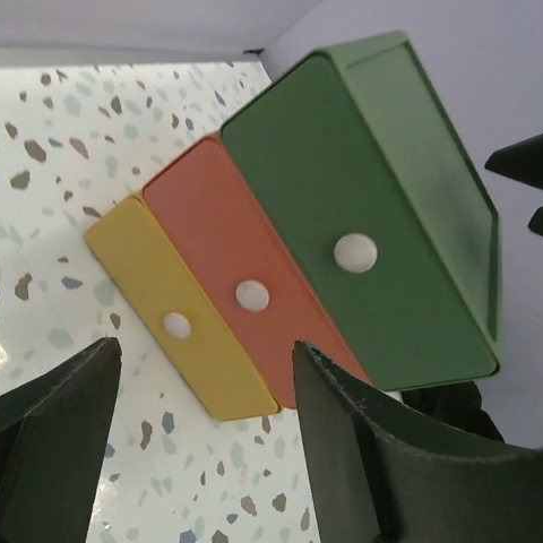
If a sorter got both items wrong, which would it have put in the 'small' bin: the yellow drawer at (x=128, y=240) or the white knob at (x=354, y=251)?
the yellow drawer
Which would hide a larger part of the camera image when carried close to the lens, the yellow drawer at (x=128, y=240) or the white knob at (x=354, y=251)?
the yellow drawer
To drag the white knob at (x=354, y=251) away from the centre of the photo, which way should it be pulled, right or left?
right
